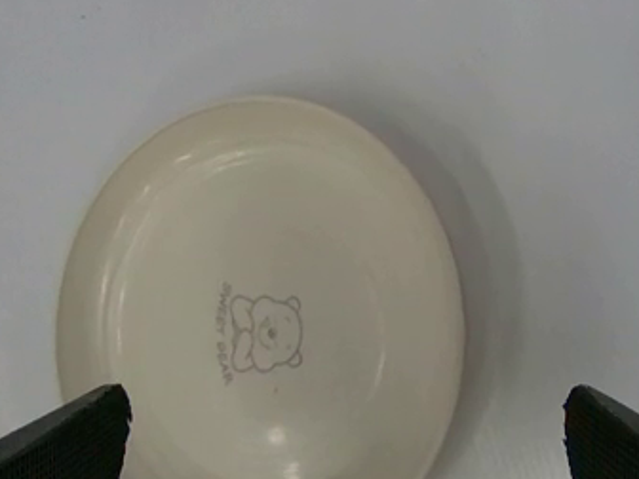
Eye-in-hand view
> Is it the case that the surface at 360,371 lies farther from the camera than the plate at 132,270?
no
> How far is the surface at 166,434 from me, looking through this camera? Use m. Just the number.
0.340
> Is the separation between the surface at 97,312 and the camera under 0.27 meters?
no
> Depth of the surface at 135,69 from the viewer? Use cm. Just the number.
38.0
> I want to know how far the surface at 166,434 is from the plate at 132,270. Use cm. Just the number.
7.8
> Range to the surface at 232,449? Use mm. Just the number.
325
